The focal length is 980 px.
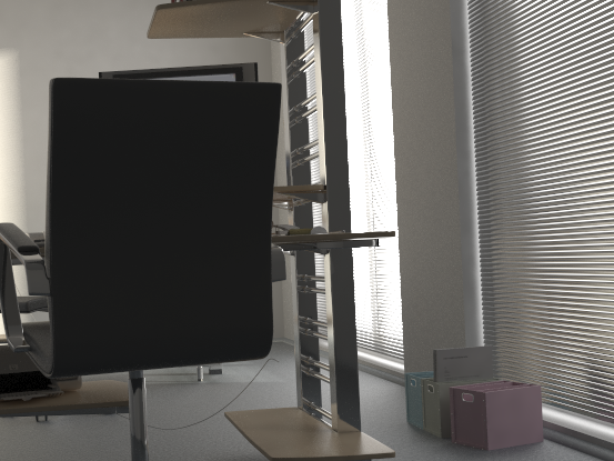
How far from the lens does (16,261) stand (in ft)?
9.14

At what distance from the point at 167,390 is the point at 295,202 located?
6.55 feet

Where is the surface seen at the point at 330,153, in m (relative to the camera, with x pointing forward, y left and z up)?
(3.01, -0.07, 0.23)

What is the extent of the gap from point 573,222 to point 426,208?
120 centimetres

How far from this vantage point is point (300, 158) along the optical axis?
3468 millimetres

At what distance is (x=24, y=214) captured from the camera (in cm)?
728

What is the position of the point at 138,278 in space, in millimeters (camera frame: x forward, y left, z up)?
(2005, 347, -98)

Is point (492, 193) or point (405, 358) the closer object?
point (492, 193)

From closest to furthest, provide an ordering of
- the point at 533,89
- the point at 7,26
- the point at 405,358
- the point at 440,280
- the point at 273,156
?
1. the point at 273,156
2. the point at 533,89
3. the point at 440,280
4. the point at 405,358
5. the point at 7,26

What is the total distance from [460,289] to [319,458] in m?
1.77

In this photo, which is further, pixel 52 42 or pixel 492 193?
pixel 52 42

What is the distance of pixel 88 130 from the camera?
1900 mm

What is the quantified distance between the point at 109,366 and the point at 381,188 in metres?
3.97

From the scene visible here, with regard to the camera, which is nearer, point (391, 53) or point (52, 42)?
point (391, 53)

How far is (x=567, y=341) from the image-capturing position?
3527 millimetres

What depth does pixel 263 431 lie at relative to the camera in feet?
9.97

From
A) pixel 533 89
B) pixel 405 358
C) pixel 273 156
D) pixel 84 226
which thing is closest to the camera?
pixel 84 226

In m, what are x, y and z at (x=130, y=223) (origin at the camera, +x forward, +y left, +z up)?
(1.99, 0.36, 0.01)

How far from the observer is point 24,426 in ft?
13.5

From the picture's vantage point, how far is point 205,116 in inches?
78.9

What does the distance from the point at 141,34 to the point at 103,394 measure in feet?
16.5

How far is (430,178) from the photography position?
4.56 m

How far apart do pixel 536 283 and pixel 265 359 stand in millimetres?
2986
